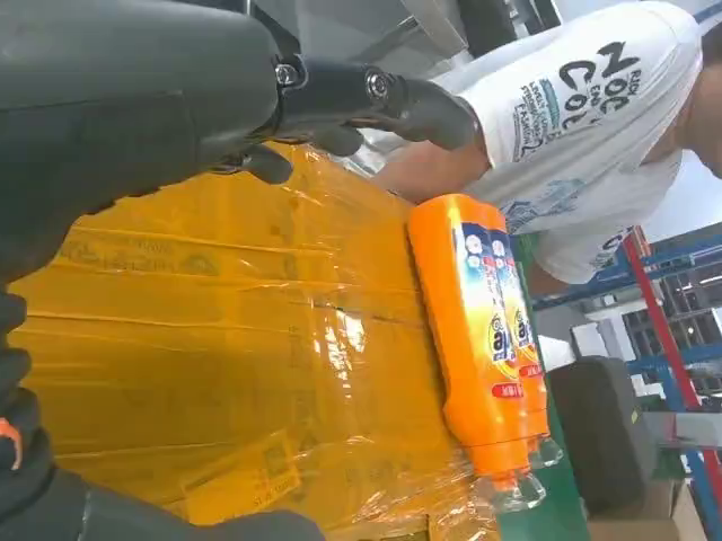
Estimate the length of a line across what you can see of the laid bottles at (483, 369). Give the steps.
Actual size ≈ 29.6 cm
Edges: (443, 196), (516, 509)
Apparent size = sqrt((516 - 443)^2 + (509 - 196)^2) = 321 px
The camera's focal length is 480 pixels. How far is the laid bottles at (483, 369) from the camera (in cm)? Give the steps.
Depth = focal length * actual size / apparent size = 480 * 29.6 / 321 = 44.3 cm
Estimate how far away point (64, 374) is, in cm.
20.2
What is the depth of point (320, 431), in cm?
31.7
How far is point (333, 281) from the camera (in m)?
0.383
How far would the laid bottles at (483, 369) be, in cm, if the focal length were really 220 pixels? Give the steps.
Depth = focal length * actual size / apparent size = 220 * 29.6 / 321 = 20.3 cm
